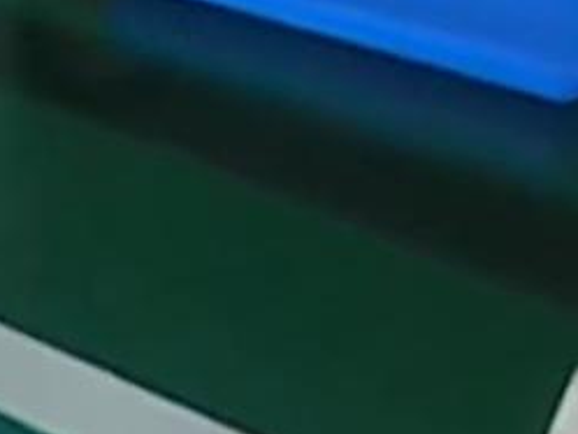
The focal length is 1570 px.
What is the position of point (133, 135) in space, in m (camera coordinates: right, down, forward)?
(-0.109, -0.057, 1.097)

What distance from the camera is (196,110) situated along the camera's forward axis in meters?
0.987

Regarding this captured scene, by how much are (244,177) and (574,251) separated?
0.250 meters

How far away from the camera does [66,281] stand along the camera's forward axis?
123.0cm

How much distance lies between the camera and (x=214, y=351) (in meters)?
1.082

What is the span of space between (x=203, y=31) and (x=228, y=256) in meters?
0.166

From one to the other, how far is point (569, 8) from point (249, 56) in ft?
0.636

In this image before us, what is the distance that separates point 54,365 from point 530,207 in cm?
28.0

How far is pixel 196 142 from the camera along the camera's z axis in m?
1.014

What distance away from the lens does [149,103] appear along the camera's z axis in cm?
105.2

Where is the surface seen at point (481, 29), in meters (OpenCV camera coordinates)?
(0.115, -0.112, 0.931)

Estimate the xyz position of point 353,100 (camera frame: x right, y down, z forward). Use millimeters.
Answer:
(37, -67, 897)

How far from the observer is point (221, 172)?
3.304 feet

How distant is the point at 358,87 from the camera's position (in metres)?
0.893

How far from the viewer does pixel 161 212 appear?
1093mm

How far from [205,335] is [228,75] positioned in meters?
0.221

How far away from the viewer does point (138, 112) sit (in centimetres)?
107.5
